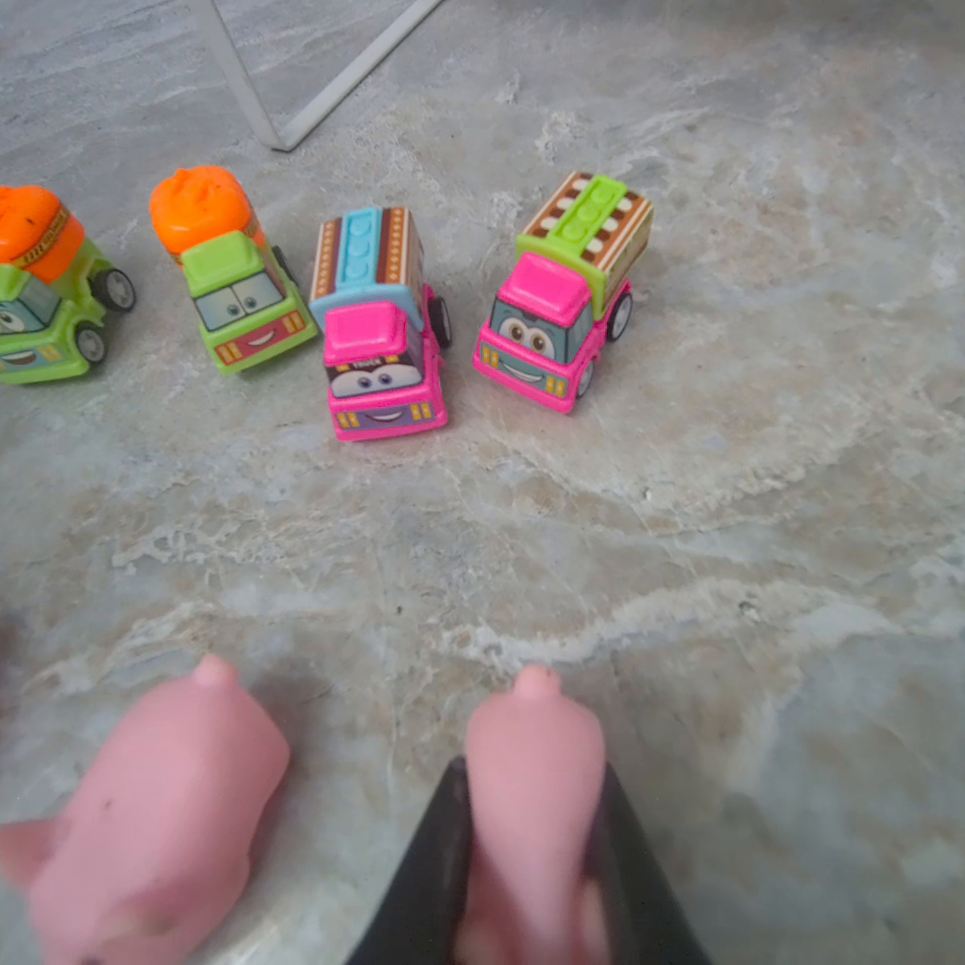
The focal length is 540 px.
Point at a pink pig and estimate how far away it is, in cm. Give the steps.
Location: (133, 869)
Opposite edges: (93, 763), (226, 914)
Span in the image = √((226 − 93)² + (914 − 763)²) = 201 px
Physical span ≈ 3.4 cm
Distance = focal length × physical span ÷ span in the image = 540 × 3.4 ÷ 201 = 9.1 cm
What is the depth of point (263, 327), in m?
0.155
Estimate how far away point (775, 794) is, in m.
0.100
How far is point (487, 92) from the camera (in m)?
0.230
